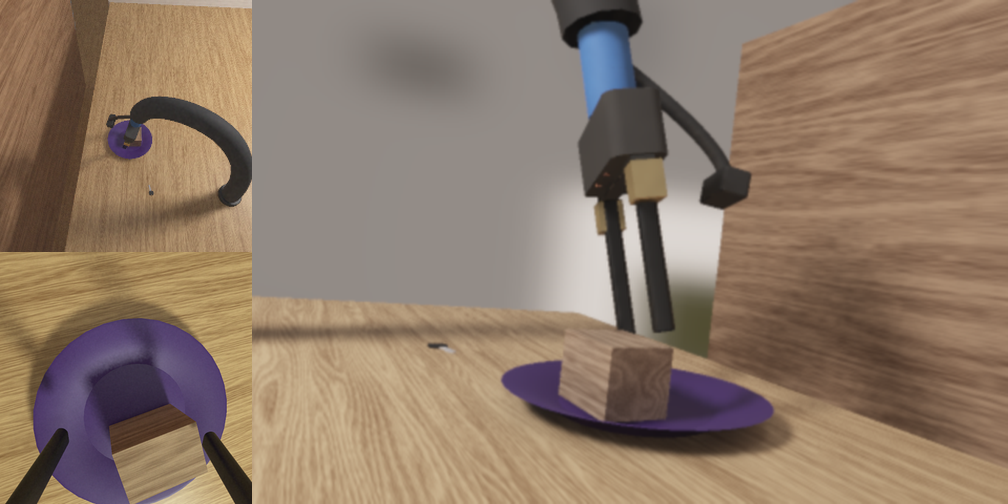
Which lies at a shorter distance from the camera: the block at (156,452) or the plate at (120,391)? block
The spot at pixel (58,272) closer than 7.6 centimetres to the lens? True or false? False.
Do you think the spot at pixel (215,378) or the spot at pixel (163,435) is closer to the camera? spot at pixel (163,435)
